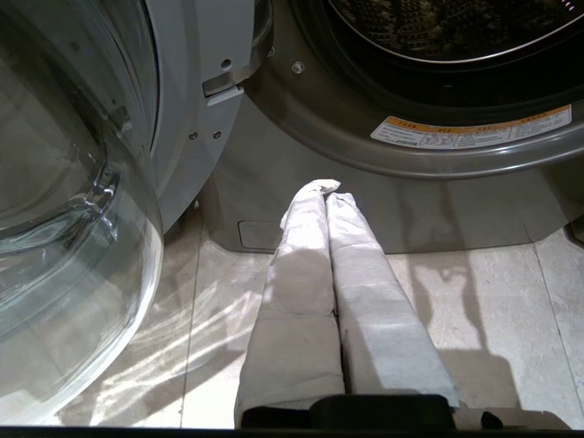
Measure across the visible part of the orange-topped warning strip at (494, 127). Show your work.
True span ≈ 24.6 cm
Edge pixels: (370, 136), (569, 123)
Span in pixels = sqrt((569 - 370)^2 + (136 - 123)^2) = 199 px
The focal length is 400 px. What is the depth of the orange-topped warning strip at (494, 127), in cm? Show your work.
Depth = focal length * true span / span in pixels = 400 * 24.6 / 199 = 49.4 cm
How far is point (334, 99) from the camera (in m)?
0.44
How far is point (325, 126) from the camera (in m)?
0.47
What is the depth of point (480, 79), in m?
0.49
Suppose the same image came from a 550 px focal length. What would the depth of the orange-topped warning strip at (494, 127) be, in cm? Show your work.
Depth = focal length * true span / span in pixels = 550 * 24.6 / 199 = 68.0 cm
